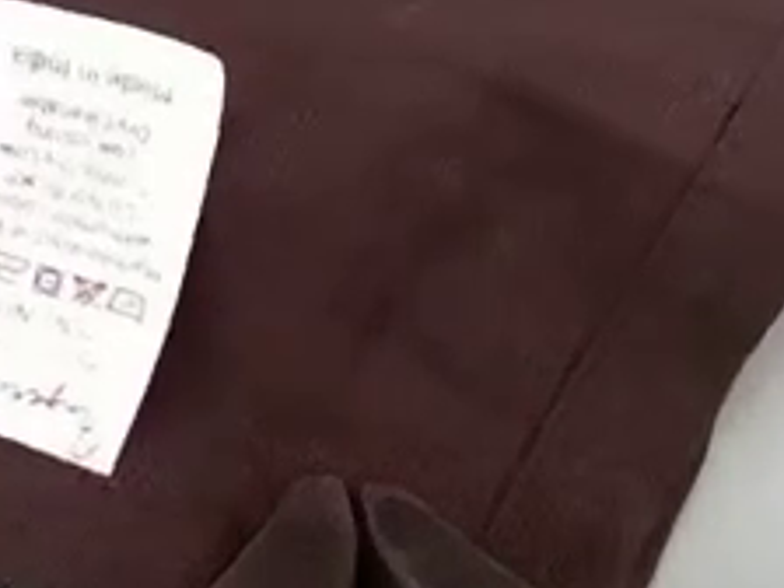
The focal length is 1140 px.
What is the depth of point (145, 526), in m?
0.124
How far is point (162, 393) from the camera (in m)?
0.128
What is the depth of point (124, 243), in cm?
12.6
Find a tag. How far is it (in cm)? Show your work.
Pixel: (54, 229)
Endpoints: (10, 439), (104, 23)
Apparent span = sqrt((104 - 10)**2 + (439 - 23)**2) = 426 px
Real span ~ 4.9 cm
Distance = focal length * real span / apparent span = 1140 * 4.9 / 426 = 13.1 cm
